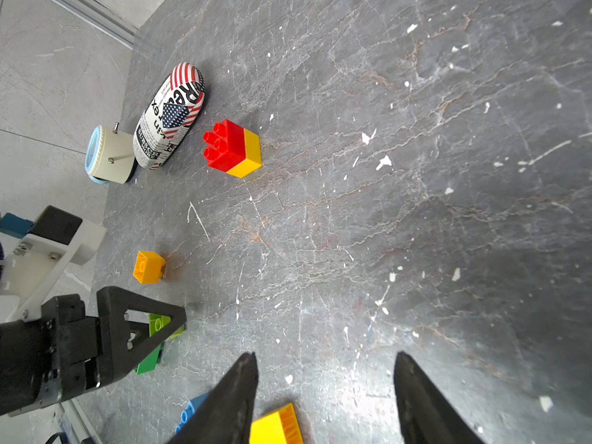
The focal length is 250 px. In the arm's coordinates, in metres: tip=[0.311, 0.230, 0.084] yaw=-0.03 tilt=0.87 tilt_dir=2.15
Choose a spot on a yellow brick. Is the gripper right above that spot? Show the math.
Yellow brick: pixel (276, 425)
Where the gripper would land: (394, 332)
Offset right in the picture ≈ -0.084 m
Offset up in the picture ≈ -0.065 m
Picture right, in the arm's axes = (cos(yaw), sin(yaw)) = (cos(-0.03), sin(-0.03)) = (1.000, -0.030)
Picture up, in the arm's axes = (-sin(yaw), cos(yaw)) = (0.030, 1.000)
Move = offset right × picture right + offset up × picture up = -0.084 × (1.000, -0.030) + (-0.065) × (0.030, 1.000) = (-0.086, -0.062) m
New position = tip + move = (0.311, 0.230) + (-0.086, -0.062) = (0.225, 0.168) m
Distance to move = √((-0.086)² + (-0.062)²) = 0.106 m
Lined up (within 0.02 m)? 0.106 ≥ 0.02, so no
